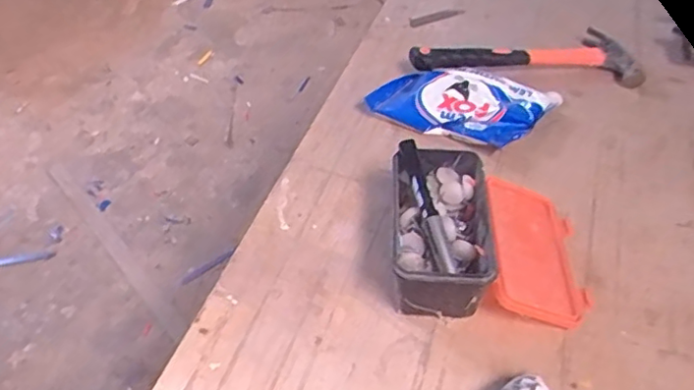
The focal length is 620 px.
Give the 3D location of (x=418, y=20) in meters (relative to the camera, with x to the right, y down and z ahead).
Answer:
(0.097, -0.238, 0.840)

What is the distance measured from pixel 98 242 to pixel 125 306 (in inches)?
8.34

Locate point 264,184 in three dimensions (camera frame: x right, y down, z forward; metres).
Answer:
(-0.225, -0.030, 1.693)

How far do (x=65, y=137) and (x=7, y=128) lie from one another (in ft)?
0.521

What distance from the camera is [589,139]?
0.646m

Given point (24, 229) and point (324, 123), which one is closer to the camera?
point (324, 123)

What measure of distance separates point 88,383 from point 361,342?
102.9cm

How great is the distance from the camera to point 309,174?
0.625 m

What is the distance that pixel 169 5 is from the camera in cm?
240.6

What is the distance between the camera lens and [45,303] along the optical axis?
4.689 feet

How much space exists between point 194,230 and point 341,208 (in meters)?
1.076

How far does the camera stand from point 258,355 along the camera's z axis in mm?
481

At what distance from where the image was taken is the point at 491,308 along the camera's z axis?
50.0 cm

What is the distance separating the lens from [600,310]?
1.636 feet

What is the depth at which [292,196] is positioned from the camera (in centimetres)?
60.0

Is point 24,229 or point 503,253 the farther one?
point 24,229

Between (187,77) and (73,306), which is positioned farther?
(187,77)

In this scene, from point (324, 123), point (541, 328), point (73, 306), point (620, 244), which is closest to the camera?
point (541, 328)

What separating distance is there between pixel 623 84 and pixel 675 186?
0.518 ft

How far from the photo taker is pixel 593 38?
737mm

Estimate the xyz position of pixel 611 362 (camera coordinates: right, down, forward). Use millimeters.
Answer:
(201, 128, 469)

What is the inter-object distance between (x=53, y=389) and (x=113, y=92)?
1.063m

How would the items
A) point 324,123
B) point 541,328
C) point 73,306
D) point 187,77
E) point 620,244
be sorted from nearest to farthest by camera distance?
point 541,328, point 620,244, point 324,123, point 73,306, point 187,77
